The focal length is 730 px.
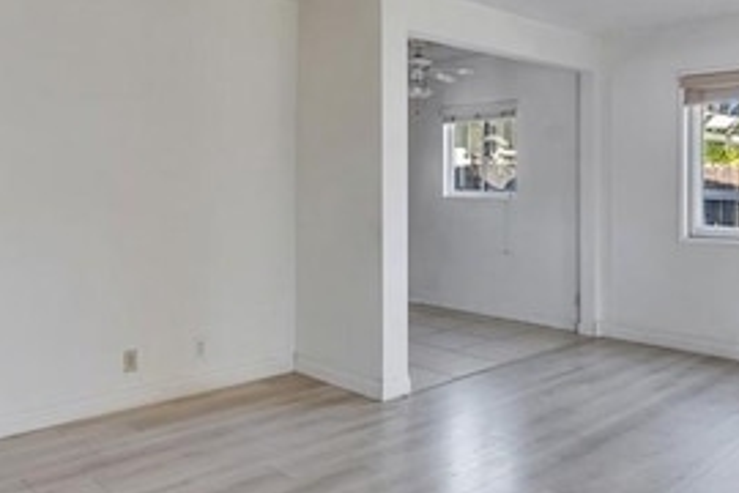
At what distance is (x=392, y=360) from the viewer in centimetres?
444

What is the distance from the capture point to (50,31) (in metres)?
3.82

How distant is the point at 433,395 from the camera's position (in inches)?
177

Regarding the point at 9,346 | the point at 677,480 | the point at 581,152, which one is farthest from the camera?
the point at 581,152

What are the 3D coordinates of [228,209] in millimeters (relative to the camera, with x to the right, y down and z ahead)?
(-869, -249, 4632)

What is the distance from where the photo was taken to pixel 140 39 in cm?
414

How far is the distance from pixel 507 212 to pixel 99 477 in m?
4.40

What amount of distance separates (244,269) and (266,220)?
1.14 ft

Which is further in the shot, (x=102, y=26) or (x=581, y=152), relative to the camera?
(x=581, y=152)

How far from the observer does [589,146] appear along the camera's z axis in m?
5.86

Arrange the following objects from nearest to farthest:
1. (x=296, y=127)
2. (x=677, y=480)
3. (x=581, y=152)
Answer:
(x=677, y=480), (x=296, y=127), (x=581, y=152)

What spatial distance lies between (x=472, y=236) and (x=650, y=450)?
3.75m

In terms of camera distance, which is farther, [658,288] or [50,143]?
[658,288]

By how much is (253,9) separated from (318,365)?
7.62 feet

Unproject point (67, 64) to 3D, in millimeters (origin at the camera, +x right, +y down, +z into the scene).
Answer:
(-1583, -973, 3885)

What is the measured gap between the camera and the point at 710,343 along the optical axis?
5297 mm

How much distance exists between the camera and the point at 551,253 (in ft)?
20.9

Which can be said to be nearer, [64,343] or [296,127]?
[64,343]

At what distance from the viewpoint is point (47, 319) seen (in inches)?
155

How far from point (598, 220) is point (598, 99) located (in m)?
0.98

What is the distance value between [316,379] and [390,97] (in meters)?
1.87

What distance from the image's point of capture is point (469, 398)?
174 inches

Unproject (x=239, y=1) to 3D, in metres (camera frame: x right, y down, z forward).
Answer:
(-0.81, -1.56, 4.55)
